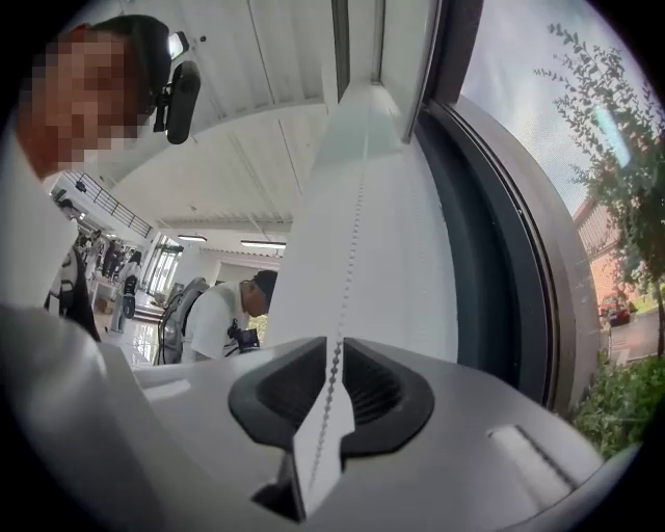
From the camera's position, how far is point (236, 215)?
2739mm

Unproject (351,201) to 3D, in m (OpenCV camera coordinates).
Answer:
(0.027, -0.093, 0.225)

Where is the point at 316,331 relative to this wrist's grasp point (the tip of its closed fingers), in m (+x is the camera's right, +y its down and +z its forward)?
(-0.012, 0.021, 0.054)

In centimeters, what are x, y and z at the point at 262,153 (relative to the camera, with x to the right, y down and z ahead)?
(-83.3, -128.1, 151.1)

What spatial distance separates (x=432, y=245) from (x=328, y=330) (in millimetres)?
175

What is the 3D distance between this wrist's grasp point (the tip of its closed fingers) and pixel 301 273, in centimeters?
9.4

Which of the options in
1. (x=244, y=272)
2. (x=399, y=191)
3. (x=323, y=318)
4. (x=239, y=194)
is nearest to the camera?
(x=323, y=318)

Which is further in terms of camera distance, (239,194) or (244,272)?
(244,272)

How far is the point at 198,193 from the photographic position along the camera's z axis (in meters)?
2.162

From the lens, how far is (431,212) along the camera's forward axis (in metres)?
0.215

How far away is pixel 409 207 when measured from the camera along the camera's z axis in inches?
8.68

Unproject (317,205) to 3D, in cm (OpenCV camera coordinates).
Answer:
(-2.4, -8.6, 22.3)

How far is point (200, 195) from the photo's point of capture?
2.213 meters

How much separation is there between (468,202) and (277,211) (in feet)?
8.996

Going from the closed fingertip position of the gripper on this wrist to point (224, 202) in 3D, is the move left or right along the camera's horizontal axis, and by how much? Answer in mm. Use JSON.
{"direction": "left", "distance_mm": 1942}

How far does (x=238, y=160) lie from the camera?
1592 millimetres

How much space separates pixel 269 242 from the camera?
9.960 feet

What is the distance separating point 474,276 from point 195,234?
4965 mm

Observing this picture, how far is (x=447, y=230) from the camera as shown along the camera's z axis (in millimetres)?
200

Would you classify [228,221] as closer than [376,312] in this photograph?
No

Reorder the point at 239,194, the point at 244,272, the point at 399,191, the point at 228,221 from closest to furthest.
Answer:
the point at 399,191, the point at 239,194, the point at 228,221, the point at 244,272

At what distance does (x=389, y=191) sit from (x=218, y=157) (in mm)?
2397

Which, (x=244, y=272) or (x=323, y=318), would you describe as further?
(x=244, y=272)

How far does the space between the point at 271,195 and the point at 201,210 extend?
1.922 meters

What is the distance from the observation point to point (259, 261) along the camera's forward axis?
4027mm

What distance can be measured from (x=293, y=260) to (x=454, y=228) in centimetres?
22.4

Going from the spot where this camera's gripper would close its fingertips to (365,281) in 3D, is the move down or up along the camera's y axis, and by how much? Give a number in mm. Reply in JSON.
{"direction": "up", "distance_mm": 32}
